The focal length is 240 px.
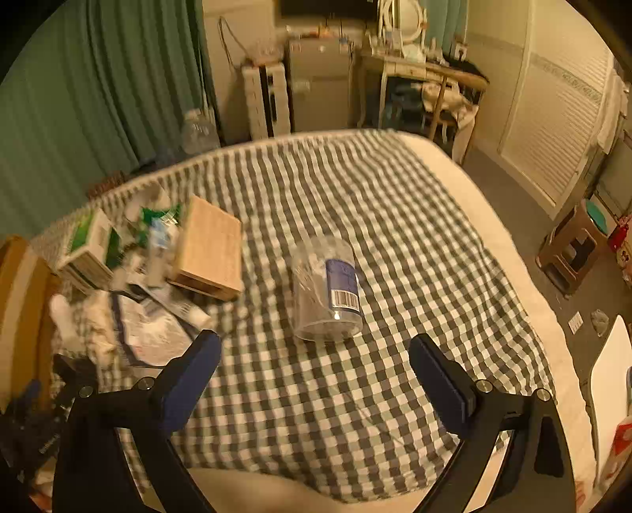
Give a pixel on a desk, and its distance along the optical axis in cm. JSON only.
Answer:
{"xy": [427, 75], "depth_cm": 114.8}

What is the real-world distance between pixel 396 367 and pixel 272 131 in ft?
5.289

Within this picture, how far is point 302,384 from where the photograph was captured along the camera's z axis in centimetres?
22.8

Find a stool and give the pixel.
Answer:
(572, 252)

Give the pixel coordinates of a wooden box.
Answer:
(211, 248)

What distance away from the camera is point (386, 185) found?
372mm

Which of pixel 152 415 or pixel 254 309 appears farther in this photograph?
pixel 254 309

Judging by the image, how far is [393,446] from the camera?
0.182 m

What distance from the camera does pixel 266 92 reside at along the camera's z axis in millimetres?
1198

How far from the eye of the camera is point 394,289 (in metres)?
0.282

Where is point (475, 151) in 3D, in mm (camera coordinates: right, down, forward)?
(1473, -1047, 1705)

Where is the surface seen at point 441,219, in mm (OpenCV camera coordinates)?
(196, -72, 341)

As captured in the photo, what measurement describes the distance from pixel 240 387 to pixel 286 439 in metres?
0.073

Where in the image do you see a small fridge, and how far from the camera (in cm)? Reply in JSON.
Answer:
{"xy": [318, 91], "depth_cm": 126.1}

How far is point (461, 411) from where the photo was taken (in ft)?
0.188

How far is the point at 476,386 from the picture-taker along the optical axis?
62mm

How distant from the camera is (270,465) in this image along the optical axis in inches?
6.97

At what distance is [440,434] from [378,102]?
6.071ft

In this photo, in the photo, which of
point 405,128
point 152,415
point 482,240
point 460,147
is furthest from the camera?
point 405,128

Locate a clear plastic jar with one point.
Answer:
[325, 287]

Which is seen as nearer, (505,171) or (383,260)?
(383,260)

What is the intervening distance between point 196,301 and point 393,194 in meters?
0.324
